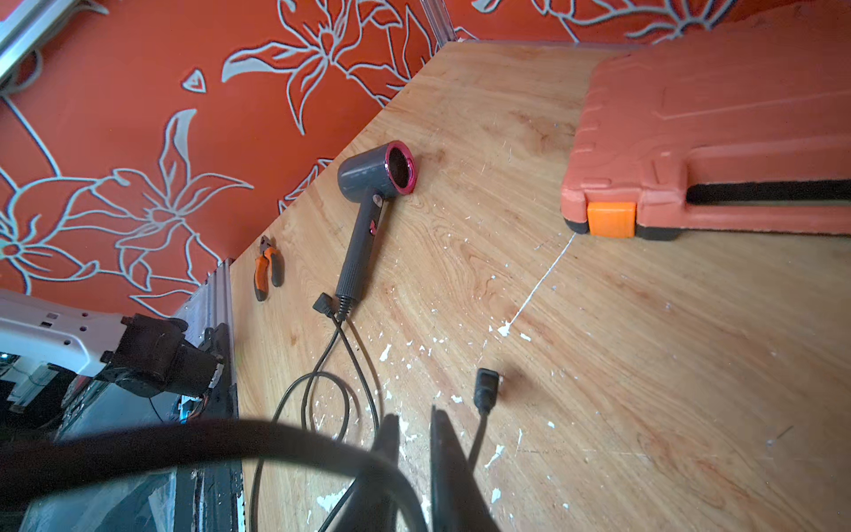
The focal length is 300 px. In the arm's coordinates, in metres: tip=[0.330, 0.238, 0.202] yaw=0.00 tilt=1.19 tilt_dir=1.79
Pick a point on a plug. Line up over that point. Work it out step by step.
Plug: at (486, 375)
Going straight down, the gripper lands at: (535, 478)
Error right in the picture ≈ -0.023 m
Error up in the picture ≈ 0.069 m
Picture right, in the arm's axes = (cos(yaw), sin(yaw)) = (cos(0.00), sin(0.00)) = (1.000, 0.000)
Picture up, in the arm's axes = (-sin(yaw), cos(yaw)) = (0.000, 1.000)
Move = error right × picture right + error up × picture up = -0.023 × (1.000, 0.000) + 0.069 × (0.000, 1.000) = (-0.023, 0.069) m
Goal = tip + move = (0.330, 0.238) + (-0.023, 0.069) = (0.307, 0.307) m
Distance to move = √((-0.023)² + 0.069²) = 0.073 m
Lined up already (within 0.02 m)? 0.073 ≥ 0.02, so no
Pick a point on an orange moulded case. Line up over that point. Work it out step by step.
Orange moulded case: at (713, 142)
Going straight down, the gripper lands at: (535, 478)
Error right in the picture ≈ 0.184 m
Error up in the picture ≈ 0.183 m
Picture right, in the arm's axes = (cos(yaw), sin(yaw)) = (cos(0.00), sin(0.00)) = (1.000, 0.000)
Picture up, in the arm's axes = (-sin(yaw), cos(yaw)) = (0.000, 1.000)
Move = error right × picture right + error up × picture up = 0.184 × (1.000, 0.000) + 0.183 × (0.000, 1.000) = (0.184, 0.183) m
Goal = tip + move = (0.330, 0.238) + (0.184, 0.183) = (0.514, 0.421) m
Distance to move = √(0.184² + 0.183²) = 0.260 m
Lined up already (within 0.02 m)? 0.260 ≥ 0.02, so no
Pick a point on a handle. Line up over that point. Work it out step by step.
Handle: at (350, 285)
Going straight down, the gripper lands at: (535, 478)
Error right in the picture ≈ -0.188 m
Error up in the picture ≈ 0.202 m
Picture right, in the arm's axes = (cos(yaw), sin(yaw)) = (cos(0.00), sin(0.00)) = (1.000, 0.000)
Picture up, in the arm's axes = (-sin(yaw), cos(yaw)) = (0.000, 1.000)
Move = error right × picture right + error up × picture up = -0.188 × (1.000, 0.000) + 0.202 × (0.000, 1.000) = (-0.188, 0.202) m
Goal = tip + move = (0.330, 0.238) + (-0.188, 0.202) = (0.142, 0.440) m
Distance to move = √((-0.188)² + 0.202²) = 0.276 m
Lined up already (within 0.02 m)? 0.276 ≥ 0.02, so no
